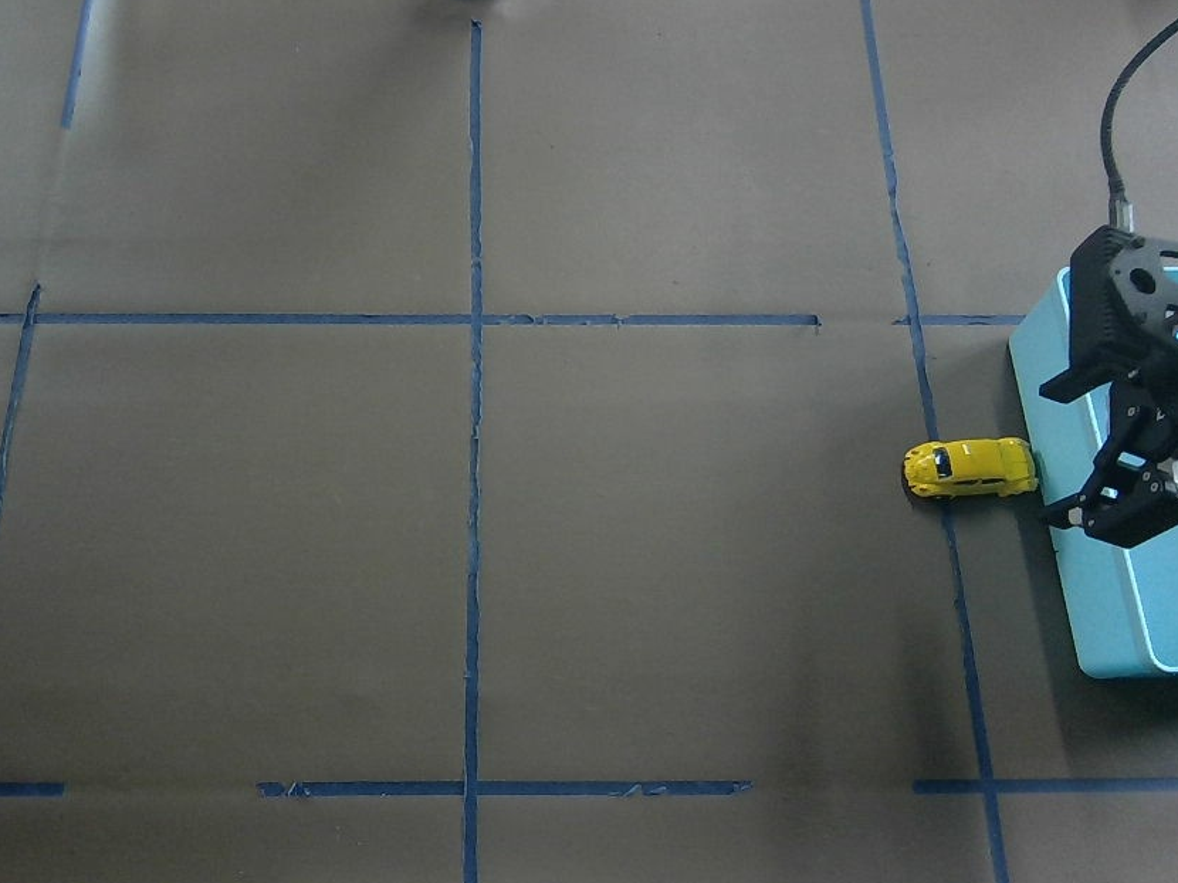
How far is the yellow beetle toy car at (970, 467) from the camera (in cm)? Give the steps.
Edge pixels: (904, 467), (1035, 467)
Real size ≈ 10.5 cm
Size in pixels = 1035 - 904 = 131 px
Focal length ≈ 990 px
Distance from the camera = focal length · real size / size in pixels = 990 · 10.5 / 131 = 79.4 cm
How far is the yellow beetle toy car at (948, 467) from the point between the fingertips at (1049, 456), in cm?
16.3
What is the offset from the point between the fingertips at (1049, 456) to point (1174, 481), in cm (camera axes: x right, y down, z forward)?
0.1, 1.1, -11.9
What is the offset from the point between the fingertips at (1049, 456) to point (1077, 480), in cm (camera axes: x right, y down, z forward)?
9.6, 2.1, 13.3
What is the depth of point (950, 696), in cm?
78.6
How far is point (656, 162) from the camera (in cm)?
96.3
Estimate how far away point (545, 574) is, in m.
0.819
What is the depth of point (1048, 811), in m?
0.757
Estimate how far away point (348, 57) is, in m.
0.998
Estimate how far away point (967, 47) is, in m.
1.018
